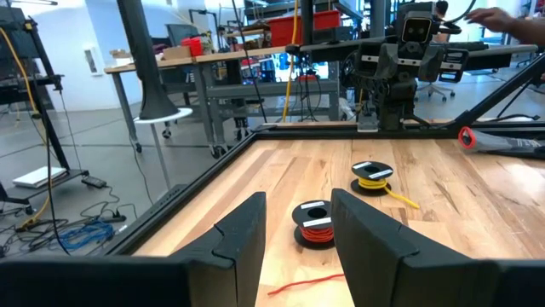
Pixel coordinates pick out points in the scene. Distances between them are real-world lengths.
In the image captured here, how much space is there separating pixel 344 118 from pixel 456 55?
6.832 ft

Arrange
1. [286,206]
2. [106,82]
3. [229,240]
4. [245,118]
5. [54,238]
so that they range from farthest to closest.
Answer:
[106,82] → [245,118] → [54,238] → [286,206] → [229,240]

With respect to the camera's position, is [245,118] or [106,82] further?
[106,82]

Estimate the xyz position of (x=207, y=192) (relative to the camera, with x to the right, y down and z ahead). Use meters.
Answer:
(-0.129, 0.069, 0.529)

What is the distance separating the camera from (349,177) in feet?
1.720

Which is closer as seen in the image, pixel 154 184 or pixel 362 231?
pixel 362 231

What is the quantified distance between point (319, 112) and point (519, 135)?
1804 millimetres

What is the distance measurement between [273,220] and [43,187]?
262.0 centimetres

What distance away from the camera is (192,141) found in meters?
3.453

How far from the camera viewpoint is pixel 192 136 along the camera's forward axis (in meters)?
3.627

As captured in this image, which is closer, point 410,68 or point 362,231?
point 362,231

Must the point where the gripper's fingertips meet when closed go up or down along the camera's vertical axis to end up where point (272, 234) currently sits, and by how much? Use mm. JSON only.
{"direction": "down", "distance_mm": 91}

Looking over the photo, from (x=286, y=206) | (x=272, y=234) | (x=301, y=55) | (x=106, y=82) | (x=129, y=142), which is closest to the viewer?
(x=272, y=234)

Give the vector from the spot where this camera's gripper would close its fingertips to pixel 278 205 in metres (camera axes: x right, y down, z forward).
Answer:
(-0.005, 0.062, 0.349)

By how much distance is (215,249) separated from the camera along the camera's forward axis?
0.199 ft

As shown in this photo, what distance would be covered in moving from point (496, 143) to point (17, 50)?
2.799 meters

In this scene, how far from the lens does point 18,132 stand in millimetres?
3724

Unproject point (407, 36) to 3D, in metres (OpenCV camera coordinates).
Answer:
(0.249, -0.225, 0.513)

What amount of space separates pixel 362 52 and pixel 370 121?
9.94 inches

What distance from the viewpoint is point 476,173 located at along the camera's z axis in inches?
19.15

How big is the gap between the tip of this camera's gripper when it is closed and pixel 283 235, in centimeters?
28.7

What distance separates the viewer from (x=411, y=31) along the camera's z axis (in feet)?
1.661

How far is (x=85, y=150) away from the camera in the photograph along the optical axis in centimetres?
355.2

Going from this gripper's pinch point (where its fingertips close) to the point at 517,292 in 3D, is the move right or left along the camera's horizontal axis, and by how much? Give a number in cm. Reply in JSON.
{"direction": "right", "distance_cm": 2.1}

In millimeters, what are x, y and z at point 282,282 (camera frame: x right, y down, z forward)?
(8, 140, 305)

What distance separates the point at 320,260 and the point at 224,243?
0.295 metres

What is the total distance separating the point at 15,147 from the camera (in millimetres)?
3457
